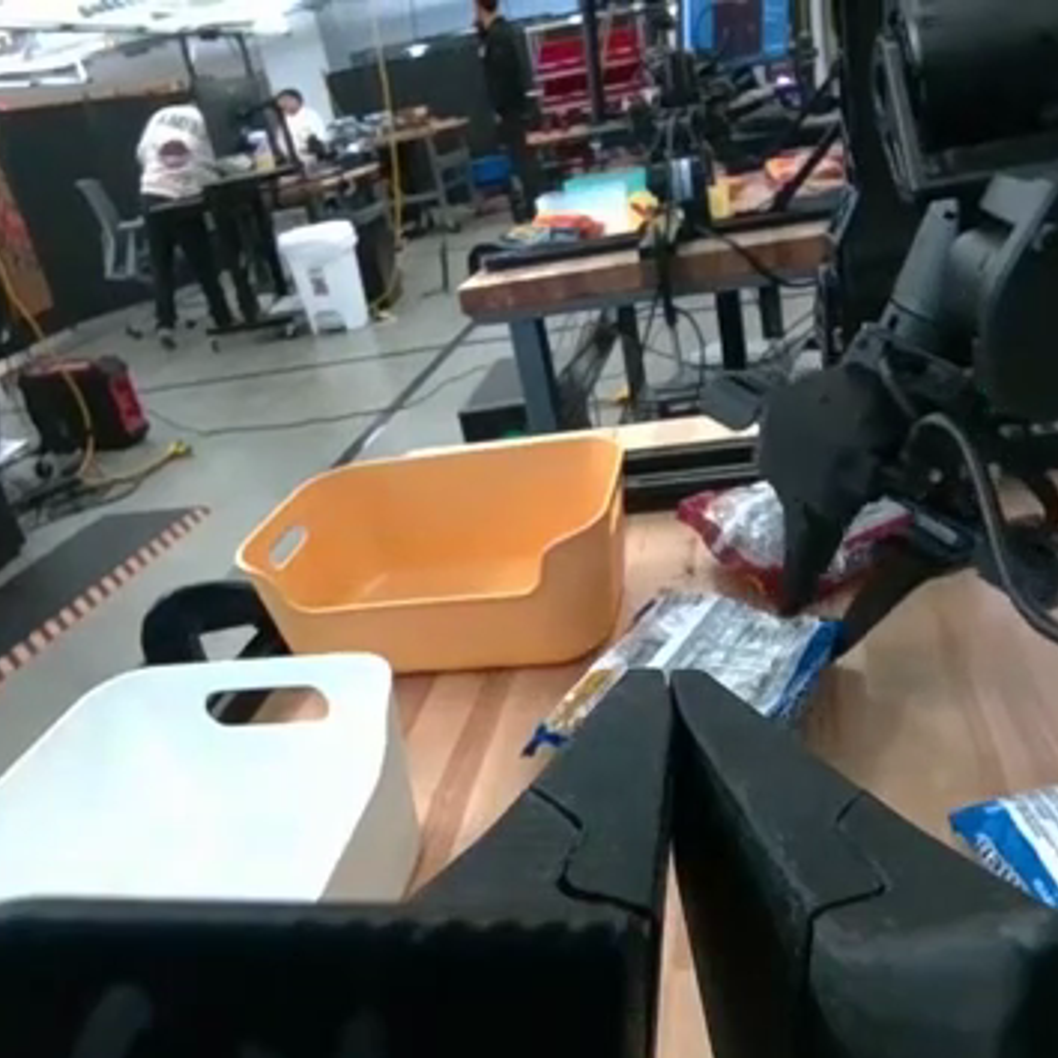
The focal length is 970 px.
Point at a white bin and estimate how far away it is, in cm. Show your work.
Location: (318, 249)
Endpoints: (314, 224), (334, 324)
Size in pixels = sqrt((334 - 314)**2 + (324 - 224)**2) = 102 px
True size ~ 55.6 cm
Distance = focal length * true size / size in pixels = 970 * 55.6 / 102 = 528.7 cm
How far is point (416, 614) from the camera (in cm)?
49.9
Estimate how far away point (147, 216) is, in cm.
522.3
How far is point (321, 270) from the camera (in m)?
5.52
